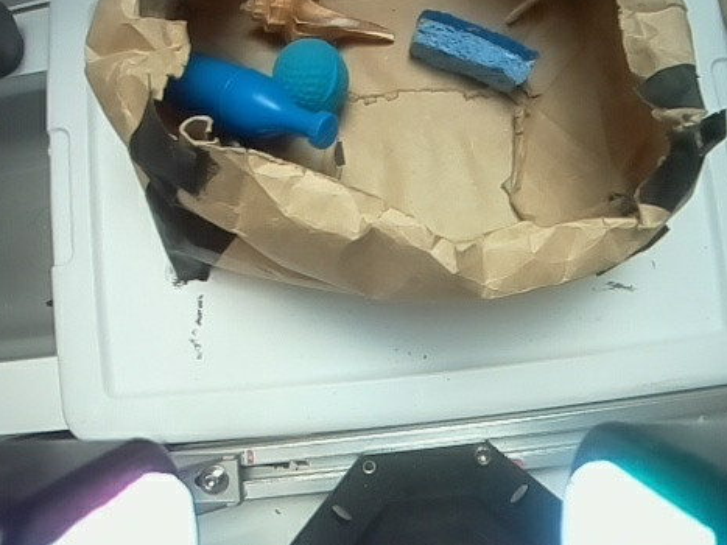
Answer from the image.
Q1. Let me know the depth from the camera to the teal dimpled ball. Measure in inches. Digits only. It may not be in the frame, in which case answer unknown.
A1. 10.8

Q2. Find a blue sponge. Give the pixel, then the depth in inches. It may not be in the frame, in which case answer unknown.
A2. (472, 49), 11.1 in

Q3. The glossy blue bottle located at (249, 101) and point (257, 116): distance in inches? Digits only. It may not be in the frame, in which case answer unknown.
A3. 0.3

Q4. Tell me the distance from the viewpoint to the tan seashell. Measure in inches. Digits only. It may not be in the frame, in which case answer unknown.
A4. 11.6

